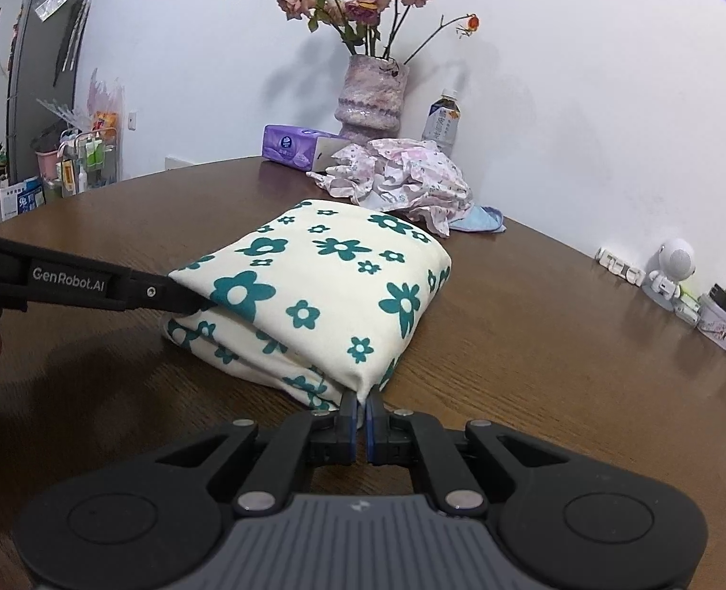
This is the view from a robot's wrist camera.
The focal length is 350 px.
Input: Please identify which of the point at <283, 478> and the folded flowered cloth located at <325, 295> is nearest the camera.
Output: the point at <283, 478>
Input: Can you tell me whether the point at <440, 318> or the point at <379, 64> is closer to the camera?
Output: the point at <440, 318>
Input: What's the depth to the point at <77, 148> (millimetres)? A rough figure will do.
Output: 1186 mm
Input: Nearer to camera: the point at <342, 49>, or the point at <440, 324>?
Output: the point at <440, 324>
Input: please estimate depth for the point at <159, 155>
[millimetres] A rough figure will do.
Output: 1227 mm
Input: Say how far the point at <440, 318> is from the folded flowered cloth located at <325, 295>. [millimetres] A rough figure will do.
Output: 134 mm
